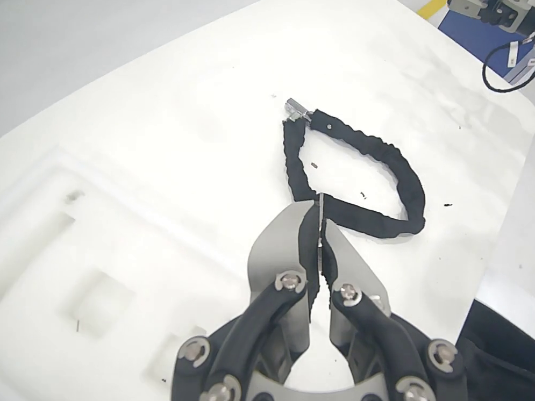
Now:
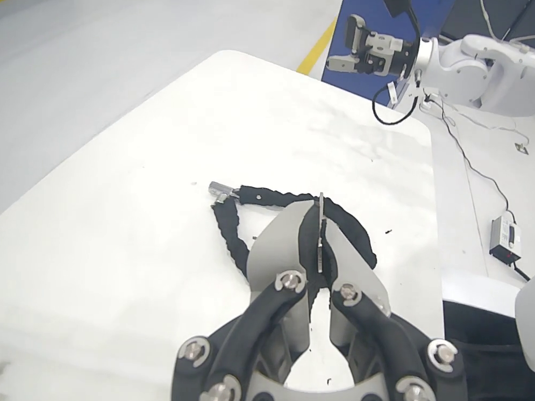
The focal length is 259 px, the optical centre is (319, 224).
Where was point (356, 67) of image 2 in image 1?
[480, 14]
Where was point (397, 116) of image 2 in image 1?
[508, 85]
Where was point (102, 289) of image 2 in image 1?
[172, 164]
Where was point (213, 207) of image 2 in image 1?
[284, 122]
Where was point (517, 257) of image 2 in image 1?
out of view
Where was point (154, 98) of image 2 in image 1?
[260, 3]
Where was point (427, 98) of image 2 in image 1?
out of view
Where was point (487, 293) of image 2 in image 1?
[527, 312]
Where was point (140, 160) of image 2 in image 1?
[232, 60]
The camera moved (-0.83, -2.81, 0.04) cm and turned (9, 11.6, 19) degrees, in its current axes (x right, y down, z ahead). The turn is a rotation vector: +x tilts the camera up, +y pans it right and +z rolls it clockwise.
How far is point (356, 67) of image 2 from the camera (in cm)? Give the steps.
In image 1: (480, 14)
Lens distortion: too large to triangulate
Depth by eye ≈ 44.4 cm
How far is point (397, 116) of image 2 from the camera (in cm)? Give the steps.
In image 1: (508, 85)
Lens distortion: too large to triangulate
Depth by eye ≈ 66.9 cm
